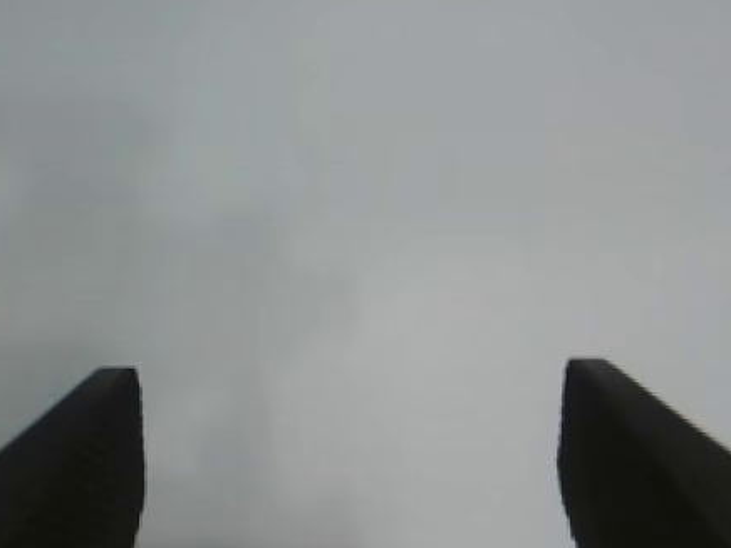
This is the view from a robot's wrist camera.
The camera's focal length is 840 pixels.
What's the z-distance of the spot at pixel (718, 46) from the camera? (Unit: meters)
0.418 meters
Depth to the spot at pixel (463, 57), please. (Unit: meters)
0.409 meters
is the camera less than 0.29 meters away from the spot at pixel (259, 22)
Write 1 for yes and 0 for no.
0
